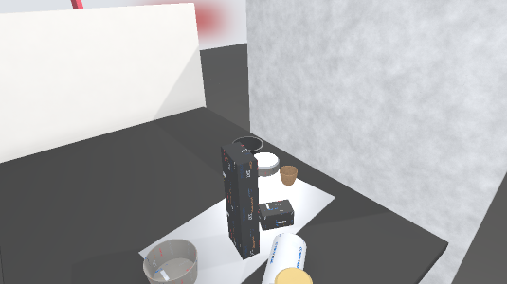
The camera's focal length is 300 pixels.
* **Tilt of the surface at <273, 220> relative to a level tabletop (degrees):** 89°
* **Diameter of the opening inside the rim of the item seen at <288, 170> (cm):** 4.6 centimeters
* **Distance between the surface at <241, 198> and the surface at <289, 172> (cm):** 33.2 centimeters
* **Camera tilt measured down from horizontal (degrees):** 29°
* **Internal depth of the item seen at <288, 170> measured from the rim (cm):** 3.3 centimeters
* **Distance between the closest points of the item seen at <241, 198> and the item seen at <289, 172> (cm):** 18.7 centimeters
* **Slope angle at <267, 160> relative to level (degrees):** 0°
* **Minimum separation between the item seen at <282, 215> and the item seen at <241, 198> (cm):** 3.4 centimeters
